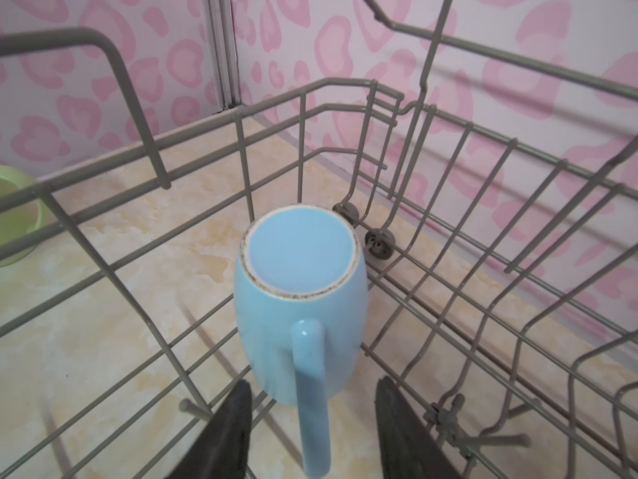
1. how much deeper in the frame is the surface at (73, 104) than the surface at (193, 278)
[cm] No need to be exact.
12cm
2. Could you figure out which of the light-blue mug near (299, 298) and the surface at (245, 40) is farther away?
The surface at (245, 40)
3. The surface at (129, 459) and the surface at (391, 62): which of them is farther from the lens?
The surface at (391, 62)
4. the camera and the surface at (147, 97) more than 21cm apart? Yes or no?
Yes
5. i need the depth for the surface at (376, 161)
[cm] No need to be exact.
26cm
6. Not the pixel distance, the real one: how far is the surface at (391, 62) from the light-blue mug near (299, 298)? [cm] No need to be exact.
32cm
